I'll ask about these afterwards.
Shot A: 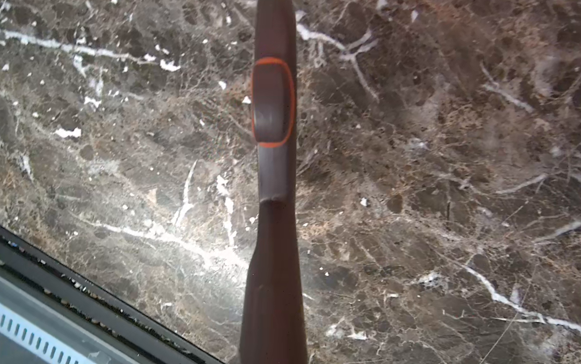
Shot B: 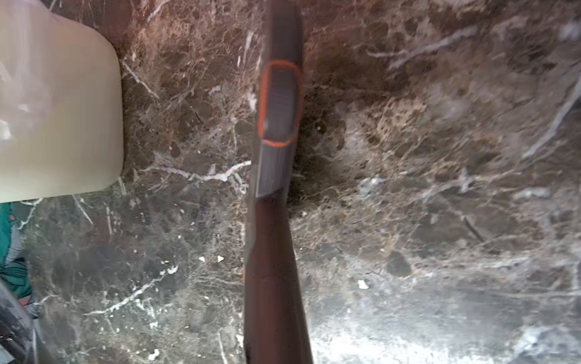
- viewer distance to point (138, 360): 16.3 inches
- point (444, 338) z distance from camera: 7.8 inches
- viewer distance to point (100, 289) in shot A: 13.8 inches
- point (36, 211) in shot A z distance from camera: 13.8 inches
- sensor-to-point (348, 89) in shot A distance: 12.4 inches
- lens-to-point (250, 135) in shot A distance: 12.8 inches
